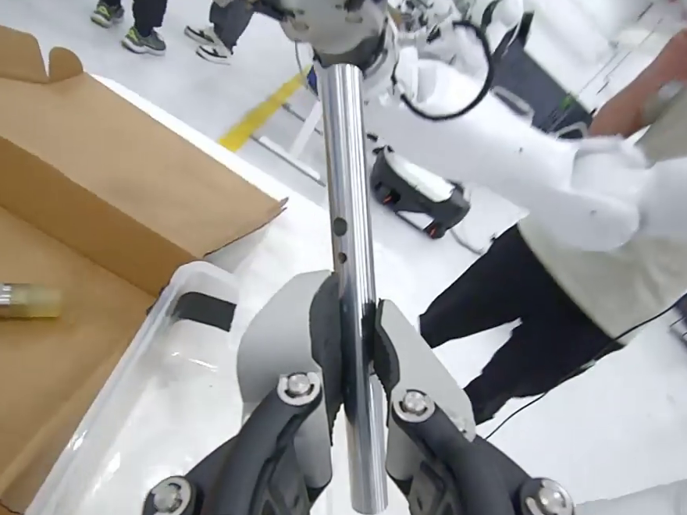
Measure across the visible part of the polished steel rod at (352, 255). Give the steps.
True span ≈ 15.3 cm
Edge pixels: (338, 65), (372, 514)
Span in the image = √((372 - 338)² + (514 - 65)²) = 450 px
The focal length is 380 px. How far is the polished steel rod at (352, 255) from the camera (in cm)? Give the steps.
Depth = focal length · true span / span in the image = 380 · 15.3 / 450 = 12.9 cm
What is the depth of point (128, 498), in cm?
24.0
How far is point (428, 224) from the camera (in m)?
2.56
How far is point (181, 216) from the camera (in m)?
0.37
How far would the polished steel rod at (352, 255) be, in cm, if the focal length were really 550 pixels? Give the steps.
Depth = focal length · true span / span in the image = 550 · 15.3 / 450 = 18.7 cm
